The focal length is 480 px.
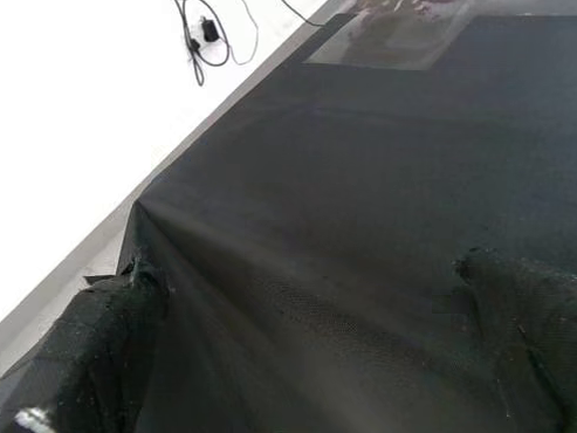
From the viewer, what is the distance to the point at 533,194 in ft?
0.43

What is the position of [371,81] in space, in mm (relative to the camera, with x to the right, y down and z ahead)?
(37, -60, 216)

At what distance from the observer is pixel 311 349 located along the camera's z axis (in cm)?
14.1

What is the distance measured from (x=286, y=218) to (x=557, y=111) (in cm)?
9.7

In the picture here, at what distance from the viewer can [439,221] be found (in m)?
0.14

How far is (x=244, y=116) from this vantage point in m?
0.23

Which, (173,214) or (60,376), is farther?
(173,214)

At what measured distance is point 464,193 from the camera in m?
0.14

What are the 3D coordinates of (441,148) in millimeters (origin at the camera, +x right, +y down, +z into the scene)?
(51, -23, 161)

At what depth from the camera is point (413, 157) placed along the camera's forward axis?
162 mm

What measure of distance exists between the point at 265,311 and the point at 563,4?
194 millimetres

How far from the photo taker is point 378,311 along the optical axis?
0.12 metres

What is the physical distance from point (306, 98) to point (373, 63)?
3.8 centimetres

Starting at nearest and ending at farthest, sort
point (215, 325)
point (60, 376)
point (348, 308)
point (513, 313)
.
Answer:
point (60, 376), point (513, 313), point (348, 308), point (215, 325)

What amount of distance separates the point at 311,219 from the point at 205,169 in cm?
6.5

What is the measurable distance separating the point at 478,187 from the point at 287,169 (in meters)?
0.07

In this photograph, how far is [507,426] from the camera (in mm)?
94

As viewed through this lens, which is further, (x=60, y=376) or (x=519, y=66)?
(x=519, y=66)

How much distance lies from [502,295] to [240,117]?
16.7cm

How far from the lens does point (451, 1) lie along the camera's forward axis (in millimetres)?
256

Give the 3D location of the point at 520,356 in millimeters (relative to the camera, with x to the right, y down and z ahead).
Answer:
(38, 23, 78)

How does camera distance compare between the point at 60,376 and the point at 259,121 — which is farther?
the point at 259,121

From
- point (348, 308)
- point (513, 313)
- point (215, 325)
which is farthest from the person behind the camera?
point (215, 325)
